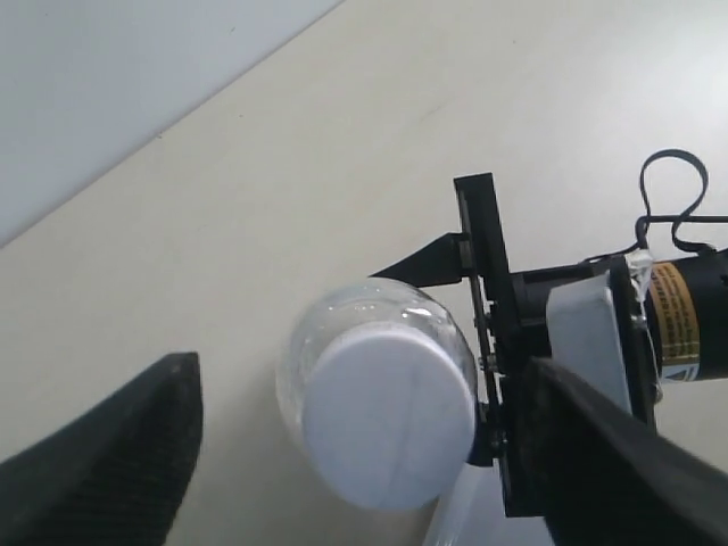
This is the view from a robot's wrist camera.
Question: What's the real length of the label seen at (671, 296), longest dimension?
Answer: 5.1 centimeters

